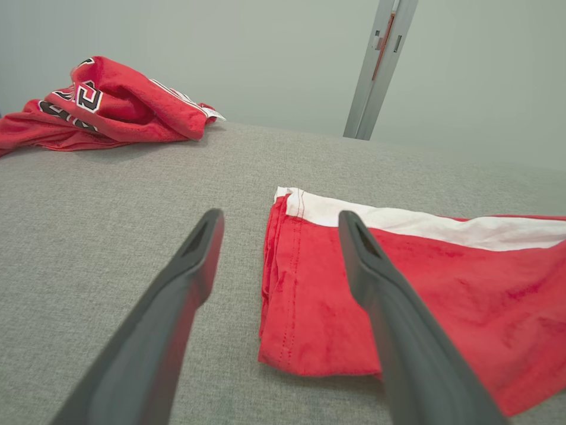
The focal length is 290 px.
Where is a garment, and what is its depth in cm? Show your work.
Location: (118, 108)
Endpoints: (95, 56), (104, 148)
Size in pixels = √((104 - 95)² + (148 - 56)²) = 92 px
Actual size ≈ 10.1 cm
Depth = focal length × actual size / size in pixels = 290 × 10.1 / 92 = 31.8 cm
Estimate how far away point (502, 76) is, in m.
0.658
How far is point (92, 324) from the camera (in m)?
0.180
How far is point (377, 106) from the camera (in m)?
0.723
